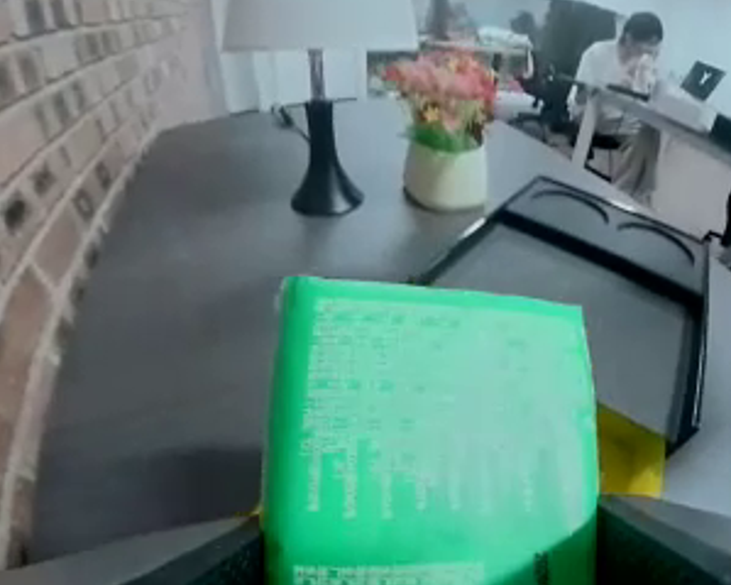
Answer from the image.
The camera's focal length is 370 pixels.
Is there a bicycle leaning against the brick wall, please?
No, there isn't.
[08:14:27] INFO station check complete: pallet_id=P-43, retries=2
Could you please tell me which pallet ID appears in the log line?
The pallet ID in the log line is P-43.
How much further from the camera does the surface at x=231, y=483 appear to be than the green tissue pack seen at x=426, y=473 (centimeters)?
~13.4 cm
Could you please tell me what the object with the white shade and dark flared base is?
A table lamp
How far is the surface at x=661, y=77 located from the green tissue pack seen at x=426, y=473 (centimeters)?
~200.0 cm
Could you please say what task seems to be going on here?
The gripper seems to be holding a green package above a table, perhaps to move it.
